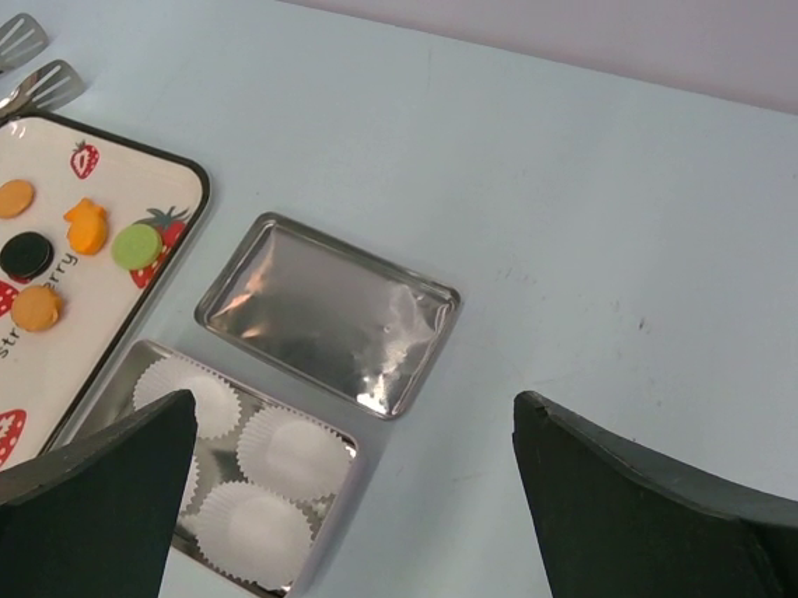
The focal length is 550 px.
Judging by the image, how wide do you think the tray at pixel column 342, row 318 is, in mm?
118mm
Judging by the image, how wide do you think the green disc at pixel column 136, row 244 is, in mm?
46mm
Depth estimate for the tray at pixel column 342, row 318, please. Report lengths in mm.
441mm
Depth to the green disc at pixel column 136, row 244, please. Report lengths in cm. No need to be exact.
48cm
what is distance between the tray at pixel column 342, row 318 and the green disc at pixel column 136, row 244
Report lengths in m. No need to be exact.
0.20m
